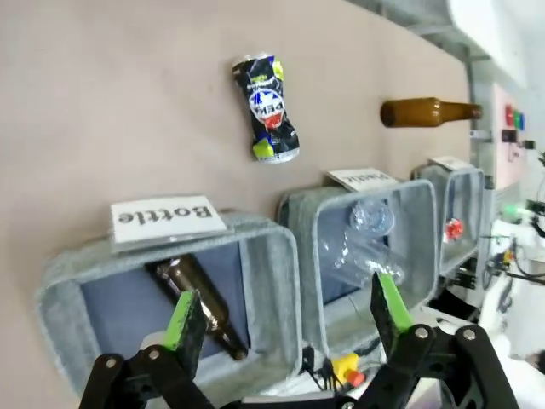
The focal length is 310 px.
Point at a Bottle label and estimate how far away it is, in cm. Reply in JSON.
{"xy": [354, 179], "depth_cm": 45.5}
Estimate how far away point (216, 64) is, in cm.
34.8
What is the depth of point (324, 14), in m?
0.428
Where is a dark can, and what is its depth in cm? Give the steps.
Pixel: (258, 74)
Endpoints: (253, 56), (281, 162)
Apparent size = √((281 − 253)² + (162 − 56)²) = 110 px
True size ≈ 12.9 cm
Depth = focal length × true size / apparent size = 310 × 12.9 / 110 = 36.4 cm
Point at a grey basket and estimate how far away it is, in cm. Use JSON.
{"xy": [99, 302], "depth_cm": 30.2}
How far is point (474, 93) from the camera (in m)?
2.317
